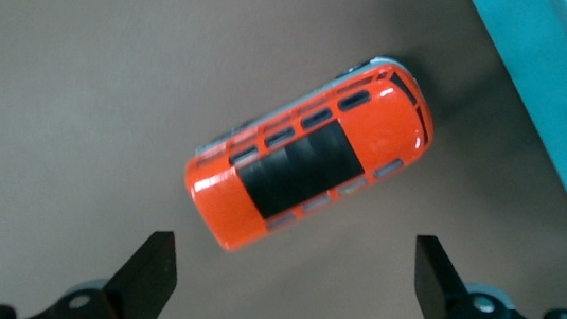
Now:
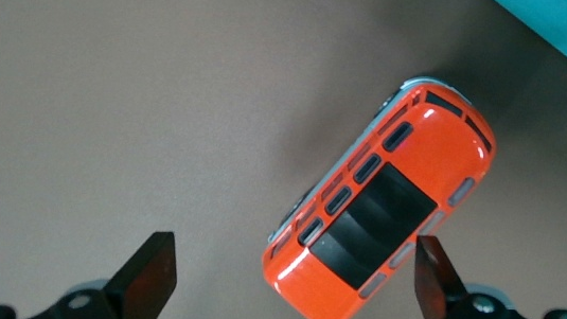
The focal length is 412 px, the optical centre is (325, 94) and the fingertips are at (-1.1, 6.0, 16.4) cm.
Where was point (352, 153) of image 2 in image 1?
[307, 101]
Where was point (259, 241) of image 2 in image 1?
[186, 148]
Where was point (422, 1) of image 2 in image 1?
out of view
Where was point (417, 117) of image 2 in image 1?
[377, 90]
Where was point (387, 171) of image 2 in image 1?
[333, 127]
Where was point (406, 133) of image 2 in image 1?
[362, 100]
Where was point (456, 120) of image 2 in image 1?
[409, 106]
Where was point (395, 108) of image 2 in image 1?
[360, 76]
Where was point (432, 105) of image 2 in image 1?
[394, 85]
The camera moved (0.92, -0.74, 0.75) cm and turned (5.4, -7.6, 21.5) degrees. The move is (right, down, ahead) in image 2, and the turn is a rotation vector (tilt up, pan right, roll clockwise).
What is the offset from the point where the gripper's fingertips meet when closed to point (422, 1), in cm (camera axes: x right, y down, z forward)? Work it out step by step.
Same point in image 1: out of view, so can't triangulate
Depth ≈ 21.5 cm
Right of the camera = (x - centre x) * depth / focal length = (422 - 325) * 21.5 / 412 = 5.1 cm
Down from the camera = (y - centre y) * depth / focal length = (1 - 94) * 21.5 / 412 = -4.9 cm
Offset = (right, down, depth) - fingertips = (5.1, -4.9, 21.5) - (-1.1, 6.0, 16.4) = (6.2, -10.9, 5.1) cm
Would the fingertips close on that exact spot? no
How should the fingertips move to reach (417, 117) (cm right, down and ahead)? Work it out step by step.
Same point in image 1: (377, 90)
Lens distortion: small
Without the rotation = (377, 90) rotated by (-5.4, 7.6, -21.5) degrees = (435, 99)
Shift in x = 435 - 417 = 18 px
Pixels from centre = 435 - 325 = 110 px
Depth = (focal length * move right - pixels from centre * move ahead) / shift = (412 * 0.92 - 110 * 0.75) / 18 = (379.04 - 82.5) / 18 = 296.54 / 18 = 16.5 cm
Right of the camera = (x - centre x) * depth / focal length = (417 - 325) * 16.5 / 412 = 3.7 cm
Down from the camera = (y - centre y) * depth / focal length = (117 - 94) * 16.5 / 412 = 0.9 cm
Offset = (right, down, depth) - fingertips = (3.7, 0.9, 16.5) - (-1.1, 6.0, 16.4) = (4.8, -5.1, 0.1) cm
Would the fingertips close on that exact spot? no
